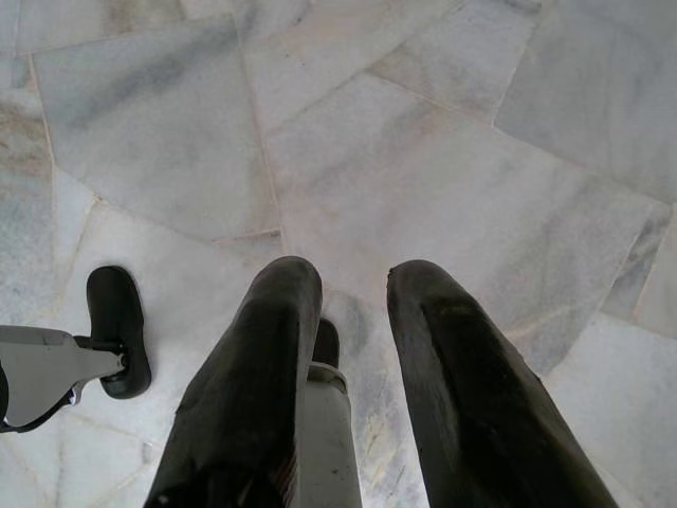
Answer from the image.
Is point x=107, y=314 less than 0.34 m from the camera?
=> No.
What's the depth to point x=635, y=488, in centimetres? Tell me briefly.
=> In this image, the depth of point x=635, y=488 is roughly 67.5 cm.
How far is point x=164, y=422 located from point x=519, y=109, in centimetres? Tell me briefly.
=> Straight-line distance, point x=164, y=422 to point x=519, y=109: 73.7 cm.
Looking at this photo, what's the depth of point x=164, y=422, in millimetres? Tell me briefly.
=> In camera coordinates, point x=164, y=422 has a depth of 651 mm.
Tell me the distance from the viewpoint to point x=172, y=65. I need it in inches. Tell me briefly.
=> In this image, the depth of point x=172, y=65 is roughly 25.8 in.
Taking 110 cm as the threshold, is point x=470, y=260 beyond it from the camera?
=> No.
